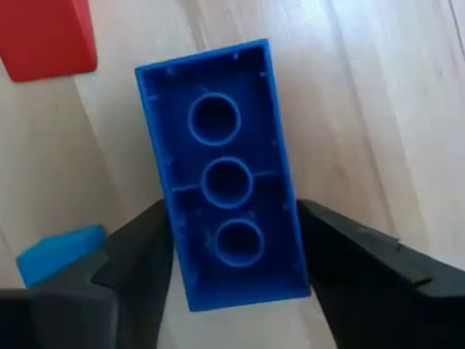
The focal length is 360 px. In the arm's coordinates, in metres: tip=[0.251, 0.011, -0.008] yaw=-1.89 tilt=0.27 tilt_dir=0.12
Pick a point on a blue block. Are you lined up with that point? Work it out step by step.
Blue block: pixel (226, 175)
Spot straight below the gripper: (242, 215)
Error right in the image ~ -0.003 m
Error up in the image ~ 0.017 m
Image right, in the arm's axes = (cos(yaw), sin(yaw)) = (cos(-1.89), sin(-1.89)) = (-0.314, -0.949)
Image up, in the arm's axes = (-sin(yaw), cos(yaw)) = (0.949, -0.314)
Move = error right * image right + error up * image up = -0.003 * (-0.314, -0.949) + 0.017 * (0.949, -0.314) = (0.017, -0.002) m
New position = tip + move = (0.251, 0.011) + (0.017, -0.002) = (0.268, 0.009) m
Distance to move = sqrt(0.017**2 + (-0.002)**2) = 0.017 m
Lined up (within 0.02 m)? 0.017 < 0.02, so yes
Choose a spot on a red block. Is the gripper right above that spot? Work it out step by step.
Red block: pixel (28, 11)
Spot straight below the gripper: (242, 215)
Error right in the image ~ -0.060 m
Error up in the image ~ 0.059 m
Image right, in the arm's axes = (cos(yaw), sin(yaw)) = (cos(-1.89), sin(-1.89)) = (-0.314, -0.949)
Image up, in the arm's axes = (-sin(yaw), cos(yaw)) = (0.949, -0.314)
Move = error right * image right + error up * image up = -0.060 * (-0.314, -0.949) + 0.059 * (0.949, -0.314) = (0.075, 0.038) m
New position = tip + move = (0.251, 0.011) + (0.075, 0.038) = (0.326, 0.049) m
Distance to move = sqrt(0.075**2 + 0.038**2) = 0.084 m
Lined up (within 0.02 m)? 0.084 >= 0.02, so no
